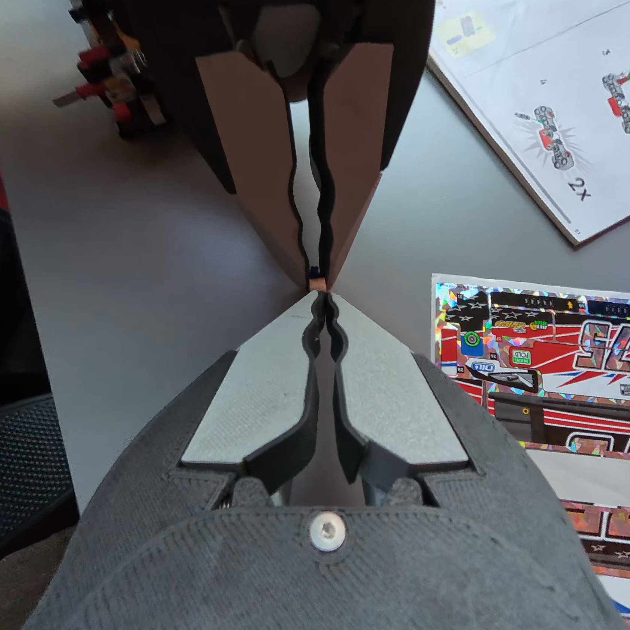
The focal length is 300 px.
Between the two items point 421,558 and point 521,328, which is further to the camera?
point 521,328

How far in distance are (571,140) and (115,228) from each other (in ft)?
0.95

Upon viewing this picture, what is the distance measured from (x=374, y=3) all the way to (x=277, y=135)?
0.05 meters

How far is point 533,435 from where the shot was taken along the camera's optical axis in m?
0.14

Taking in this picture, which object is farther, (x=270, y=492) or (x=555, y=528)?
(x=270, y=492)

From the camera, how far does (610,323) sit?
0.16 m

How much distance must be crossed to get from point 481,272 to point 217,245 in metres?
0.15

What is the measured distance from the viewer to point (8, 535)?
169mm

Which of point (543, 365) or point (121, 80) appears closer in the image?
point (543, 365)

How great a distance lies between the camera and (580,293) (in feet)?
0.54

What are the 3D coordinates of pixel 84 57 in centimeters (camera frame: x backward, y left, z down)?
(-16.5, 11.8, -13.2)

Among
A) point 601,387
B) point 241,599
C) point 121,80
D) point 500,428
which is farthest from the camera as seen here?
point 121,80

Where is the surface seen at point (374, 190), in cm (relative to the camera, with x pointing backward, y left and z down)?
(-13.3, -2.7, -5.4)

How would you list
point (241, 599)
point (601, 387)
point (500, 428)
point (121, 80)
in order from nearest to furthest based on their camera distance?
1. point (241, 599)
2. point (500, 428)
3. point (601, 387)
4. point (121, 80)

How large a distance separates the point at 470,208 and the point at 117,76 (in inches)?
8.70

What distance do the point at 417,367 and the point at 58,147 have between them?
0.26 m

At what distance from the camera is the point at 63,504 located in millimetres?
178

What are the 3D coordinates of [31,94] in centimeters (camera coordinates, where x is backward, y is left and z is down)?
(-21.8, 19.1, -14.9)

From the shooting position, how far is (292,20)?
106mm

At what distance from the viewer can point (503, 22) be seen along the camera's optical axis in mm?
214

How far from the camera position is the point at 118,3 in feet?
0.52

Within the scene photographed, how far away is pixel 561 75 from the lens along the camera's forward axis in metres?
0.20

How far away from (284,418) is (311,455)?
13 mm
